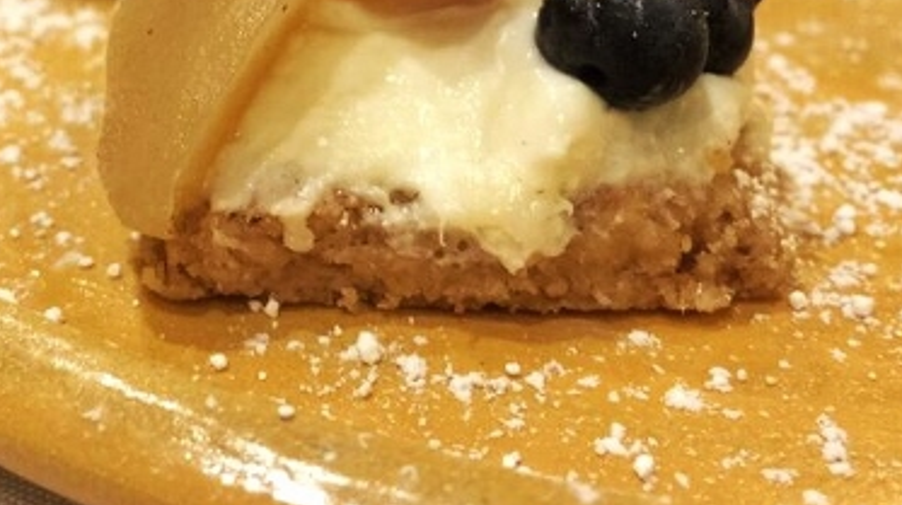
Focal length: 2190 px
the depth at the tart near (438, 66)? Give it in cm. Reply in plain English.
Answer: Looking through the camera, the tart near (438, 66) is about 16.5 cm away.
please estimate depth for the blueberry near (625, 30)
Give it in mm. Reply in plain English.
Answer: Looking through the camera, the blueberry near (625, 30) is about 157 mm away.
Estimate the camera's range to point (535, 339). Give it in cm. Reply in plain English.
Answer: Relative to the camera, point (535, 339) sits at a depth of 15.6 cm.
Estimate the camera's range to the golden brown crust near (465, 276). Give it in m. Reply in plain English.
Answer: Looking through the camera, the golden brown crust near (465, 276) is about 0.159 m away.
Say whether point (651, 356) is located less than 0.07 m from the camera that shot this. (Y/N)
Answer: N.
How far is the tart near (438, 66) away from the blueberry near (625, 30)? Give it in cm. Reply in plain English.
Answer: As the crow flies, the tart near (438, 66) to the blueberry near (625, 30) is 1.5 cm.
